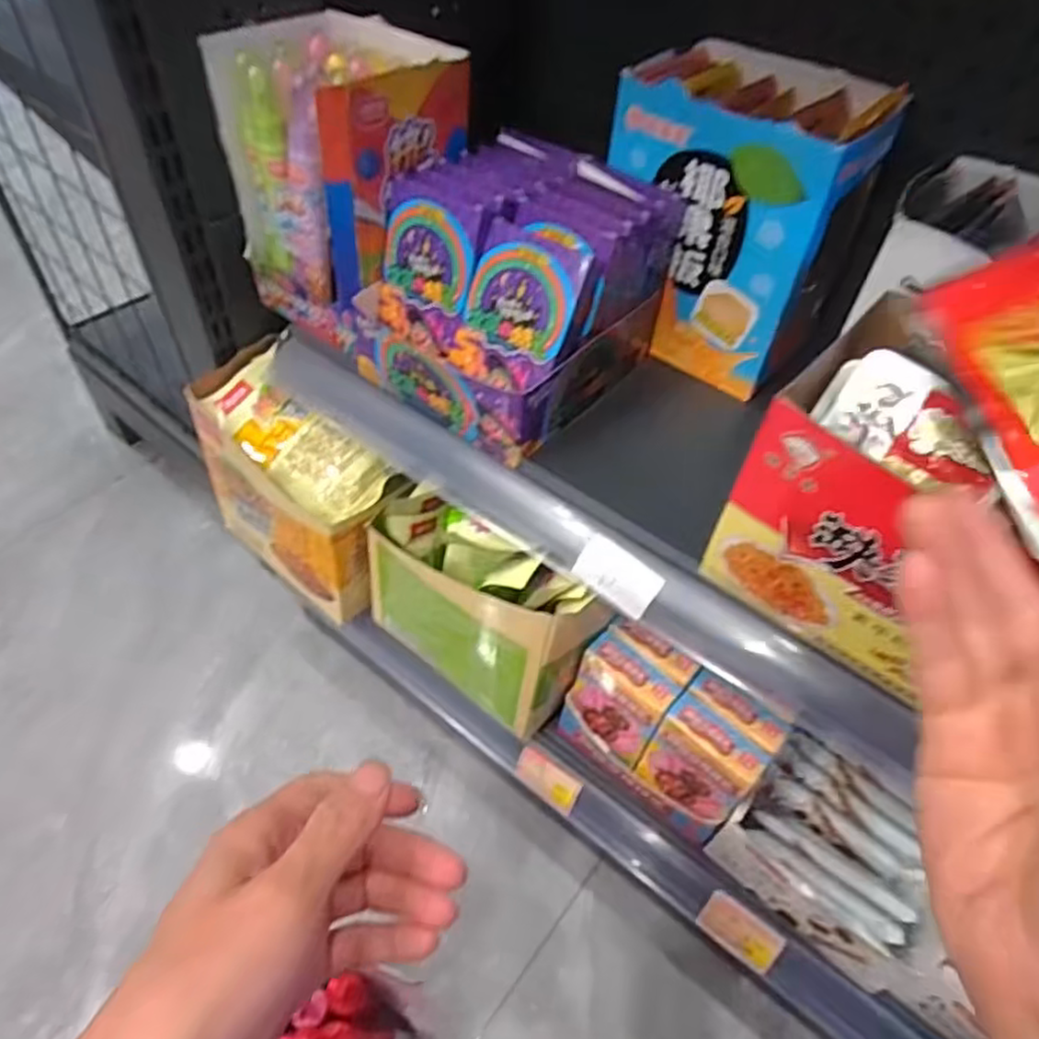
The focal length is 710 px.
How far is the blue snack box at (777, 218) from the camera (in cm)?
51.6
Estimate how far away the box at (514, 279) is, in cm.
47.8
